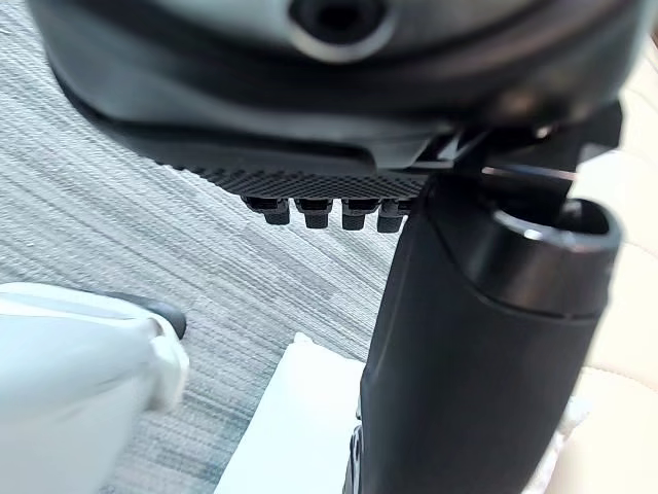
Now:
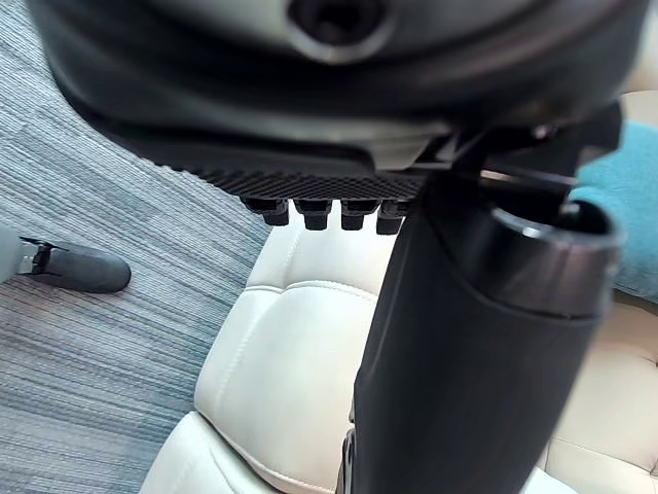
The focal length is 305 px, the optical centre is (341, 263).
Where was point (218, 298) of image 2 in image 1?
hidden
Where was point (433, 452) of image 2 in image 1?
on the gripper
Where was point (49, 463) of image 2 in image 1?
out of view
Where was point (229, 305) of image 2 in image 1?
hidden
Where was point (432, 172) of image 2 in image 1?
on the gripper
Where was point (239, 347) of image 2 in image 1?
hidden
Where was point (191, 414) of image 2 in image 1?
hidden
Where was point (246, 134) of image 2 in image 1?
on the gripper
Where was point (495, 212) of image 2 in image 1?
on the gripper
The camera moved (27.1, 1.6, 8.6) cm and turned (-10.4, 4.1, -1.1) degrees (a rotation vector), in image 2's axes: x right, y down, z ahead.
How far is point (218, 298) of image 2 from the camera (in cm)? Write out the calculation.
Same point in image 1: hidden, so can't triangulate
Estimated depth ≈ 62.0 cm
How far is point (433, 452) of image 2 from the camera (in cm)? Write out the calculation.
Same point in image 1: it moves with the camera, so can't triangulate
Estimated depth ≈ 5.8 cm
